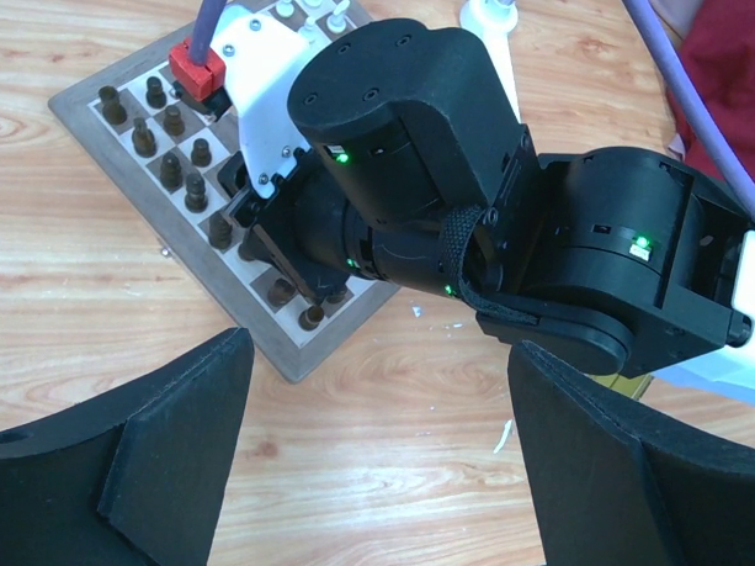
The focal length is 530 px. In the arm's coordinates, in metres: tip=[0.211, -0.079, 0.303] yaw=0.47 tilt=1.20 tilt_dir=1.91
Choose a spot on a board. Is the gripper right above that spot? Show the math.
Board: pixel (238, 280)
Where the gripper would land: (265, 408)
Offset right in the image ~ -0.032 m
Offset up in the image ~ 0.095 m
Image right, in the arm's axes = (cos(yaw), sin(yaw)) = (cos(0.47), sin(0.47)) = (0.892, 0.453)
Image up, in the arm's axes = (-sin(yaw), cos(yaw)) = (-0.453, 0.892)
Move = offset right * image right + offset up * image up = -0.032 * (0.892, 0.453) + 0.095 * (-0.453, 0.892) = (-0.072, 0.070) m
Goal = tip + move = (0.211, -0.079) + (-0.072, 0.070) = (0.139, -0.009) m
Length of the move = sqrt((-0.072)**2 + 0.070**2) = 0.100 m
Lined up (within 0.02 m)? 0.100 >= 0.02, so no
